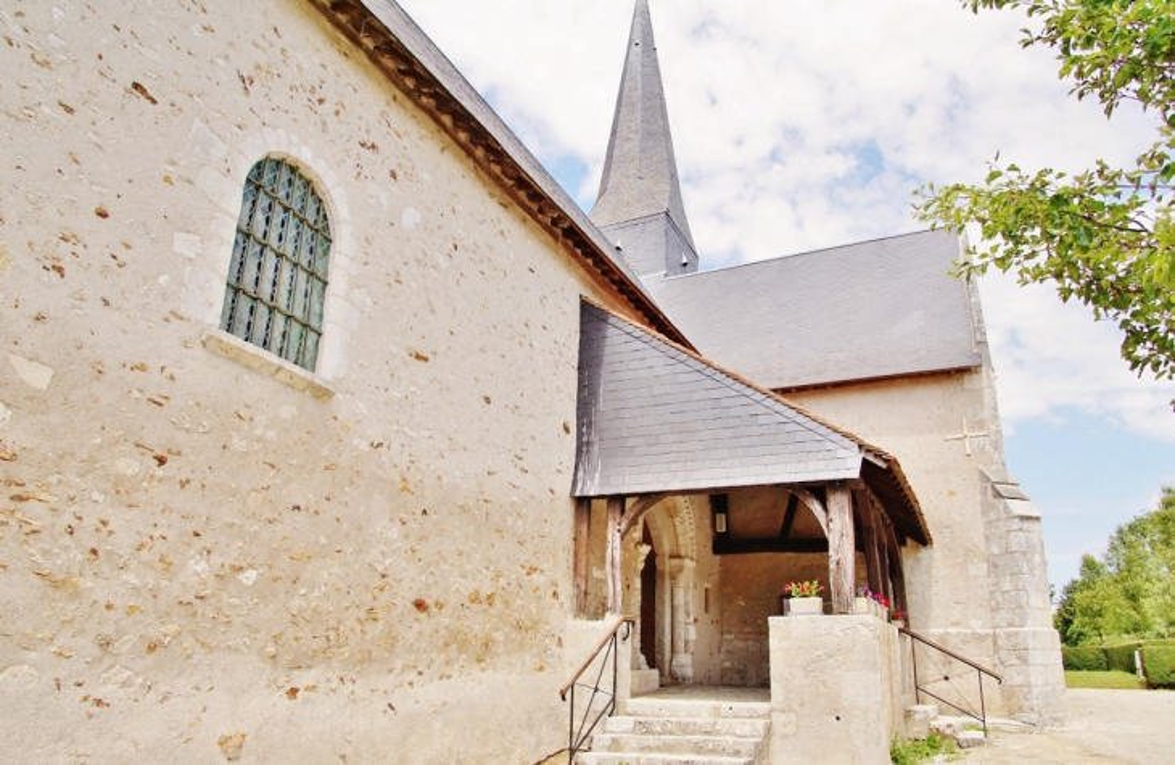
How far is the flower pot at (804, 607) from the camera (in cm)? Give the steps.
Edge pixels: (785, 606), (823, 605)
Physical span ≈ 31.1 cm
Apparent span = √((823 - 785)² + (606 - 605)²) = 38 px
Focal length ≈ 810 px
Distance from the camera = focal length · physical span / apparent span = 810 · 31.1 / 38 = 662.9 cm
